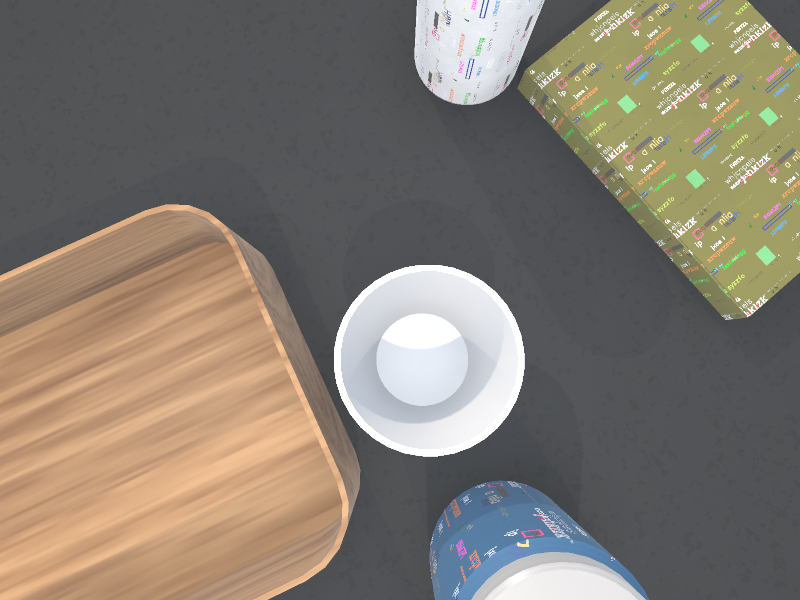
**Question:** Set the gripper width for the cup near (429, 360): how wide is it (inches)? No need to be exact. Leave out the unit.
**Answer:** 3

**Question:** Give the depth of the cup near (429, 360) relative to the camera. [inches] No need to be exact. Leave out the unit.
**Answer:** 13

